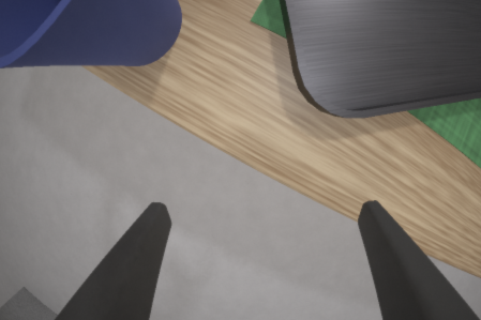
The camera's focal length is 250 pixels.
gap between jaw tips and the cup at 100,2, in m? 0.095 meters in a straight line.
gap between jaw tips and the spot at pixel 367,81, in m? 0.098 meters in a straight line.
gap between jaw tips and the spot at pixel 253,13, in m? 0.112 meters in a straight line.
